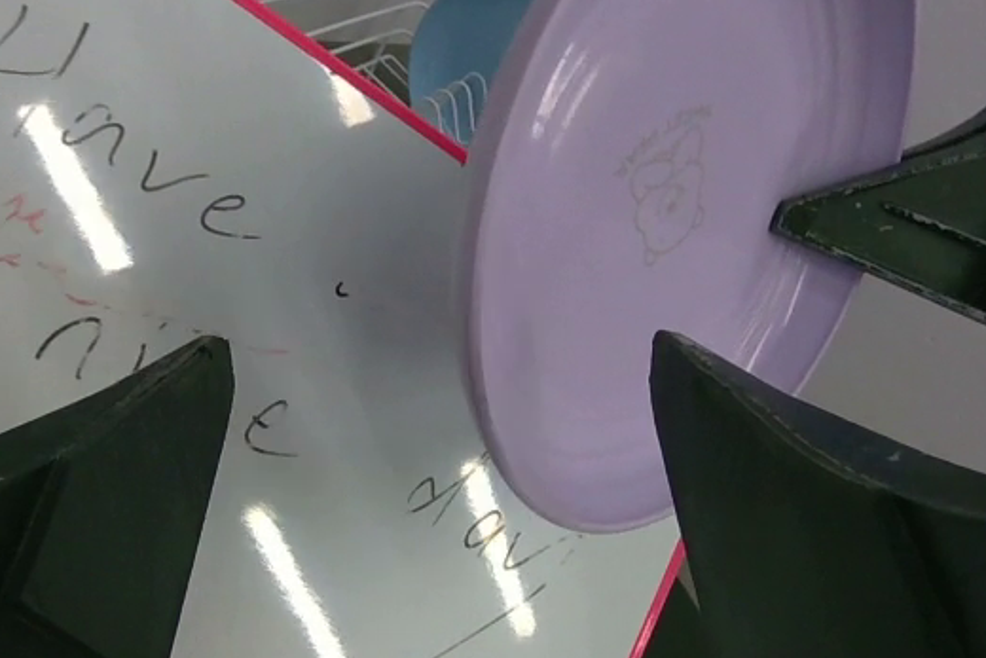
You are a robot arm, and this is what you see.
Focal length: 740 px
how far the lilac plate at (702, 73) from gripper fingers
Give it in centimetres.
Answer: around 12.5 centimetres
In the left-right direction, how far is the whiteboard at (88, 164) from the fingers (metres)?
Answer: left 0.123 metres
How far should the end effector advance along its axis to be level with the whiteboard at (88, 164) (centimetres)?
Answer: around 10.8 centimetres
